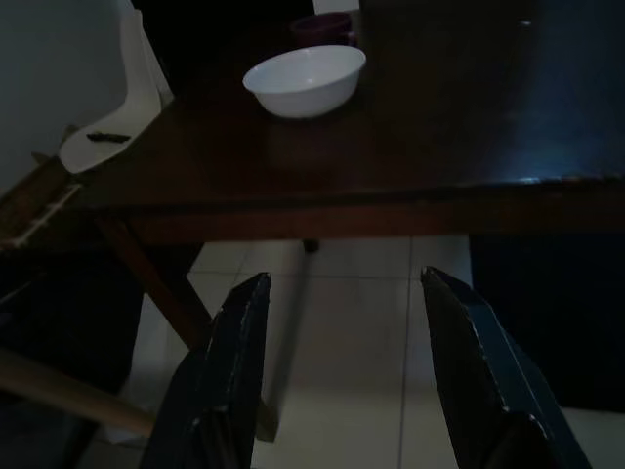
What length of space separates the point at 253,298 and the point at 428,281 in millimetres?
47

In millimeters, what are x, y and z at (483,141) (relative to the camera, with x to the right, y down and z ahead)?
(145, -79, 347)

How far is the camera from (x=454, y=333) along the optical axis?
0.09 meters

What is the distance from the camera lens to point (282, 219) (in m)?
0.37

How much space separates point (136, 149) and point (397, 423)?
711mm

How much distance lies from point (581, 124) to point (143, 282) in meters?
0.48

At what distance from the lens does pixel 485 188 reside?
1.004ft

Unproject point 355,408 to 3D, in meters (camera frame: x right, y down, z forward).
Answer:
(0.086, 0.382, 0.865)

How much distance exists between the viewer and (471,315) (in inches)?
3.24

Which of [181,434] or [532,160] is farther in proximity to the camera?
[532,160]

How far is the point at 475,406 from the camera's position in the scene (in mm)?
75

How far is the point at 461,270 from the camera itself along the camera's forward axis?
111.0 cm

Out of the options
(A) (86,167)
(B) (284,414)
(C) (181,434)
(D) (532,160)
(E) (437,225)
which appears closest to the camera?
(C) (181,434)

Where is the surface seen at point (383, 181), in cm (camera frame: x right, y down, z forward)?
(5.5, -4.2, 33.2)

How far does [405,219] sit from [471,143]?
89mm

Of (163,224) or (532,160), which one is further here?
(163,224)

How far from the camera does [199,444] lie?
6.4 centimetres

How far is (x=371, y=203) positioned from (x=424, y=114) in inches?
5.27

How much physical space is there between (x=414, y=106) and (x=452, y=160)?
0.12 metres

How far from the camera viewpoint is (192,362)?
0.08 meters

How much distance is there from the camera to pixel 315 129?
1.399 ft

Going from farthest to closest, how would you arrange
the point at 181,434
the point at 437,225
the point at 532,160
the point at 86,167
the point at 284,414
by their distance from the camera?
the point at 86,167 → the point at 284,414 → the point at 437,225 → the point at 532,160 → the point at 181,434

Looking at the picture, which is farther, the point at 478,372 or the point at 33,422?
the point at 33,422
